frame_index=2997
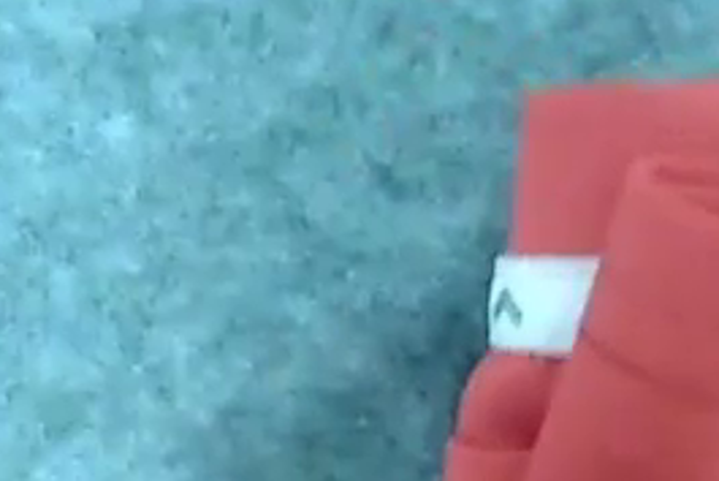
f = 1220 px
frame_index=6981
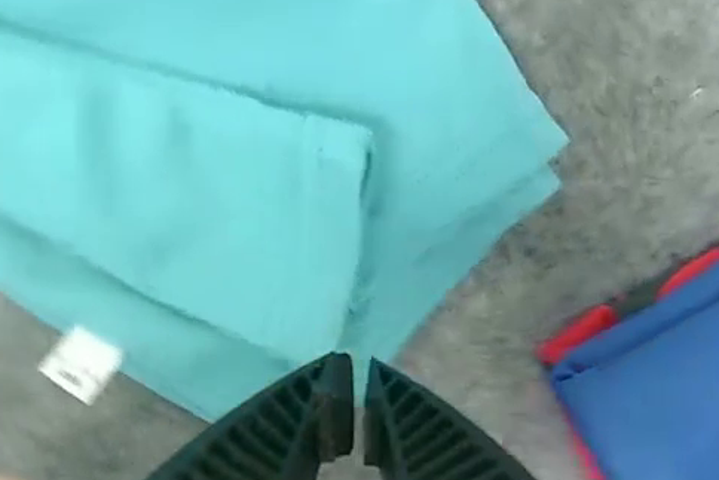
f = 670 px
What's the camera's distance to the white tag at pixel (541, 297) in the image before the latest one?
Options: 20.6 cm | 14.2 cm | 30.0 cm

14.2 cm

